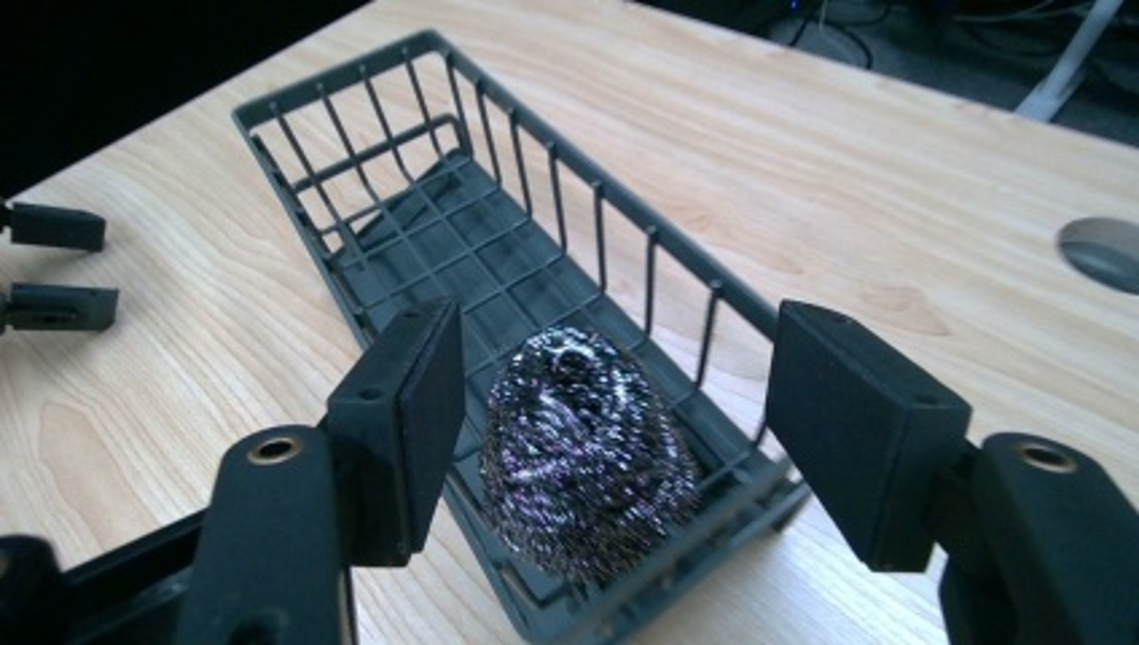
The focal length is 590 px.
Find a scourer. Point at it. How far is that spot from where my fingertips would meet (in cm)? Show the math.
Where the fingertips would meet: at (614, 356), depth: about 11.2 cm
Scourer: at (584, 444), depth: about 13.3 cm
Ahead = object depth - fingertip depth = 13.3 - 11.2 = 2.1 cm
Right of the fingertips: about -0.5 cm
Down from the fingertips: about 2.1 cm
Distance = sqrt(ahead^2 + right^2 + down^2) = sqrt(2.1^2 + (-0.5)^2 + 2.1^2) = 3.0 cm
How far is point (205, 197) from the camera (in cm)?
36.5
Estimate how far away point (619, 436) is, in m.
0.134
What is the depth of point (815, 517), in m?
0.212
